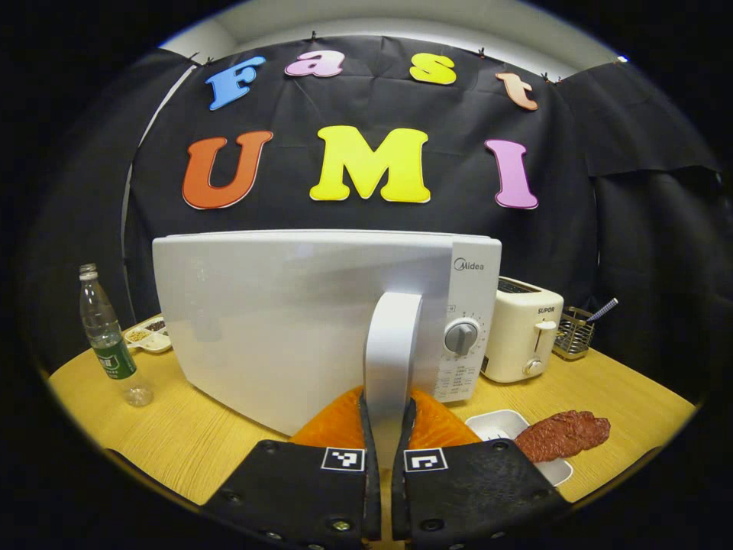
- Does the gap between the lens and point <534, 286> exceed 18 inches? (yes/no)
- No.
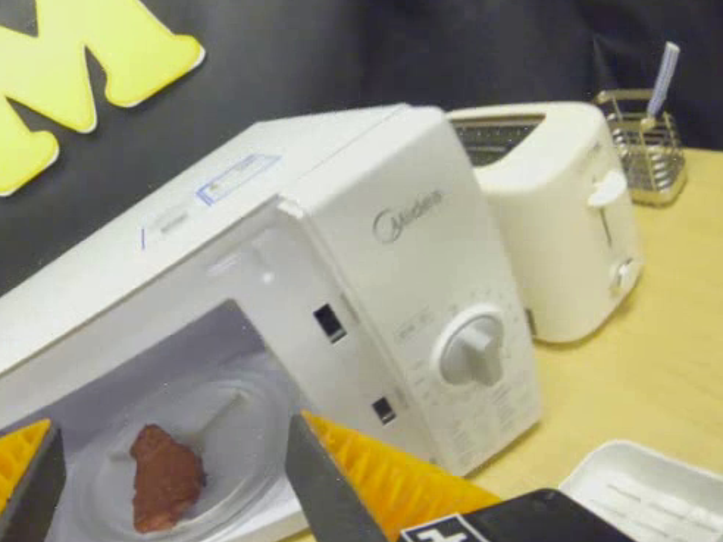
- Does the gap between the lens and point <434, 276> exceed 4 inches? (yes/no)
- Yes.
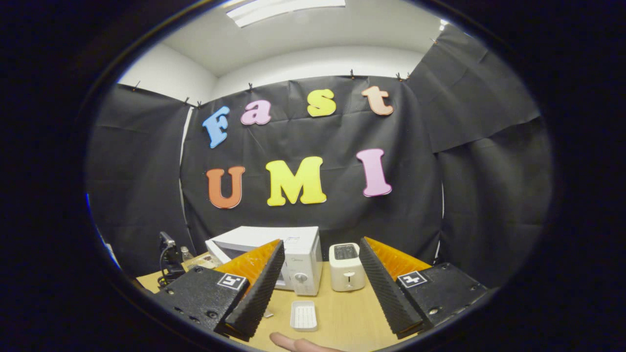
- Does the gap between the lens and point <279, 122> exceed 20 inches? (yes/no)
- Yes.
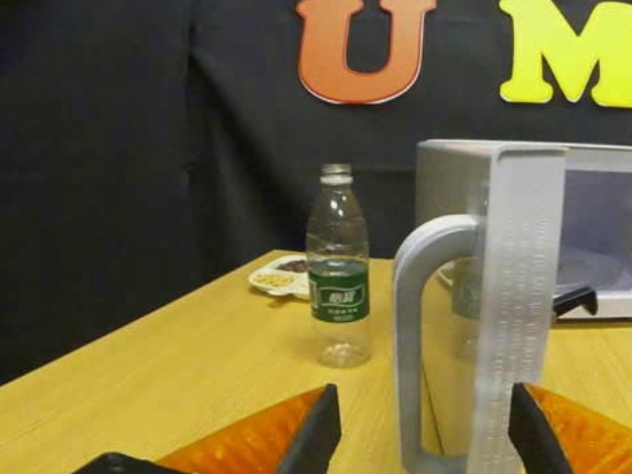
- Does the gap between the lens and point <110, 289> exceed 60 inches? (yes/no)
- No.
